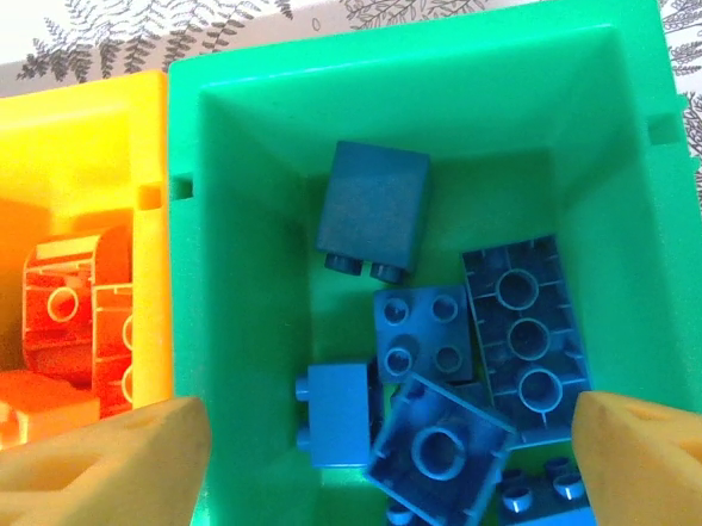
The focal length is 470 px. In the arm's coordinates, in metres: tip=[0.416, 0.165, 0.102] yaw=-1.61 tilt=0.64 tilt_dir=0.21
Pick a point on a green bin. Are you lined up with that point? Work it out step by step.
Green bin: pixel (417, 85)
Spot straight below the gripper: (417, 386)
Gap right in the image ≈ 0.006 m
Gap up in the image ≈ 0.080 m
Image right, in the arm's axes = (cos(yaw), sin(yaw)) = (cos(-1.61), sin(-1.61)) = (-0.039, -0.999)
Image up, in the arm's axes = (-sin(yaw), cos(yaw)) = (0.999, -0.039)
Move = gap right * image right + gap up * image up = 0.006 * (-0.039, -0.999) + 0.080 * (0.999, -0.039) = (0.080, -0.009) m
Goal = tip + move = (0.416, 0.165) + (0.080, -0.009) = (0.496, 0.156) m
Length of the move = sqrt(0.080^2 + (-0.009)^2) = 0.081 m
Lined up (within 0.02 m)? 0.081 >= 0.02, so no
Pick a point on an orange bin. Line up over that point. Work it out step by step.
Orange bin: pixel (84, 156)
Spot straight below the gripper: (417, 386)
Gap right in the image ≈ -0.104 m
Gap up in the image ≈ 0.073 m
Image right, in the arm's axes = (cos(yaw), sin(yaw)) = (cos(-1.61), sin(-1.61)) = (-0.039, -0.999)
Image up, in the arm's axes = (-sin(yaw), cos(yaw)) = (0.999, -0.039)
Move = gap right * image right + gap up * image up = -0.104 * (-0.039, -0.999) + 0.073 * (0.999, -0.039) = (0.077, 0.101) m
Goal = tip + move = (0.416, 0.165) + (0.077, 0.101) = (0.493, 0.266) m
Length of the move = sqrt(0.077^2 + 0.101^2) = 0.127 m
Already lined up (within 0.02 m)? 0.127 >= 0.02, so no
